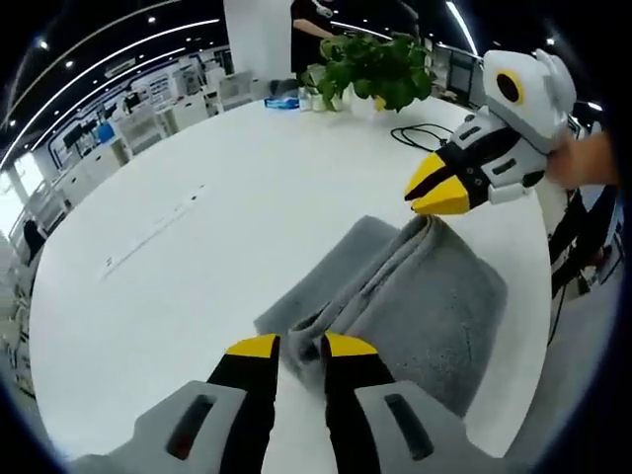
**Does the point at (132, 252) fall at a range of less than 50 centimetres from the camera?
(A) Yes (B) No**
(A) Yes

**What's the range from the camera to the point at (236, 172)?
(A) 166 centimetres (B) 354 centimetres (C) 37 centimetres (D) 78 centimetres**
(C) 37 centimetres

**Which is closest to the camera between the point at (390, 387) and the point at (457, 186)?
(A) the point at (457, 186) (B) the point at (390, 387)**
(B) the point at (390, 387)

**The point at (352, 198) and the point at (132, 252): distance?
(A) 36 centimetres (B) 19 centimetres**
(A) 36 centimetres

